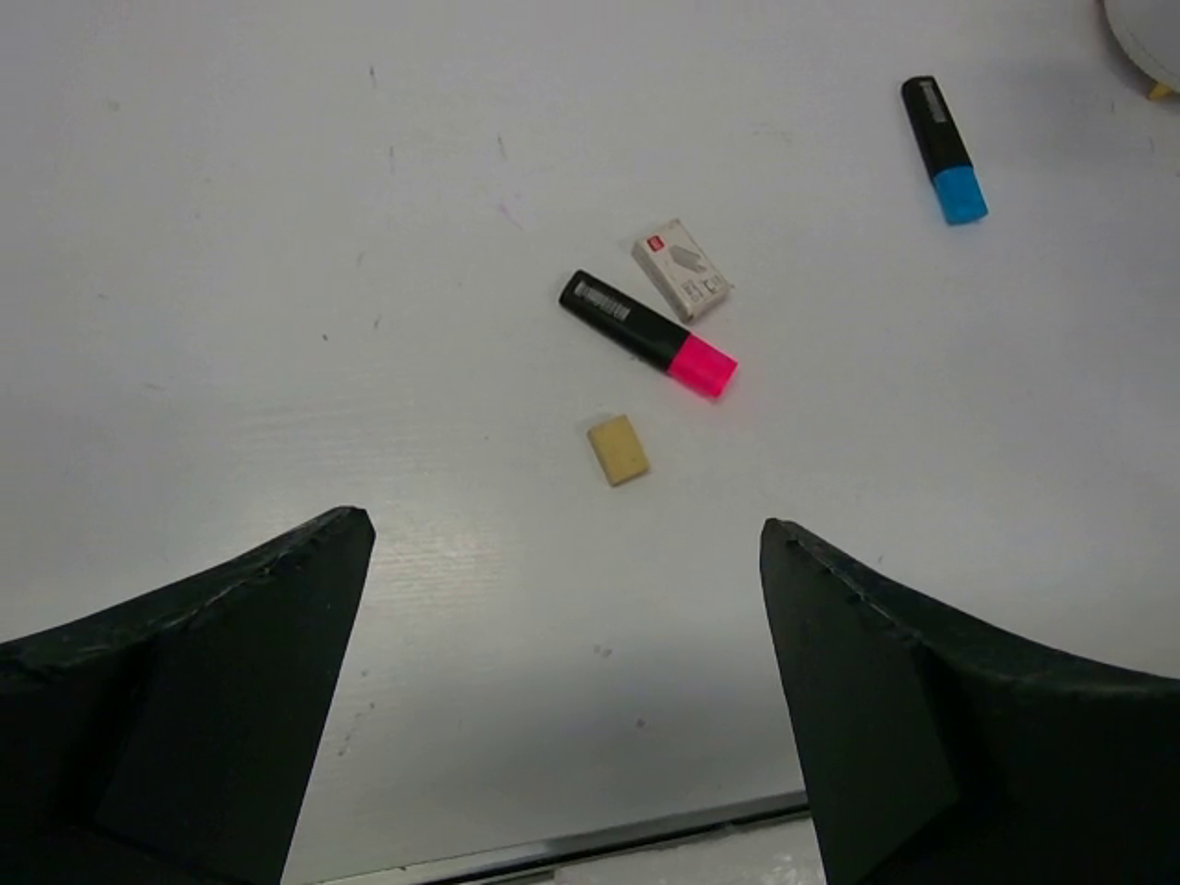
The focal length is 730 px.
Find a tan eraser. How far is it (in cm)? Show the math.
Pixel: (616, 443)
Edges: (606, 423), (631, 478)
Span in pixels = sqrt((631 - 606)^2 + (478 - 423)^2) = 60 px
True span ≈ 3.2 cm
Depth = focal length * true span / span in pixels = 730 * 3.2 / 60 = 38.9 cm
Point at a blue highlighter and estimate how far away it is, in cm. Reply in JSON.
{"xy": [941, 142], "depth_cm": 46.1}
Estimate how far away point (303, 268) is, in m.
0.39
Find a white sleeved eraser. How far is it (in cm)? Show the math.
Pixel: (670, 257)
Edges: (653, 232), (711, 309)
Span in pixels = sqrt((711 - 653)^2 + (309 - 232)^2) = 96 px
True span ≈ 5.5 cm
Depth = focal length * true span / span in pixels = 730 * 5.5 / 96 = 41.8 cm
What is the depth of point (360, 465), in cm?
37.3
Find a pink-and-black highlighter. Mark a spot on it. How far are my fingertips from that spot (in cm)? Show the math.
Where the fingertips would meet: at (560, 530), depth ≈ 14.9 cm
Pink-and-black highlighter: at (660, 342), depth ≈ 39.7 cm
Forward = object depth - fingertip depth = 39.7 - 14.9 = 24.8 cm
Right of the fingertips ≈ 4.5 cm
Down from the fingertips ≈ -7.5 cm
Straight-line distance = sqrt(forward^2 + right^2 + down^2) = sqrt(24.8^2 + 4.5^2 + (-7.5)^2) = 26.3 cm
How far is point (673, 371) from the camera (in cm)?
39.9
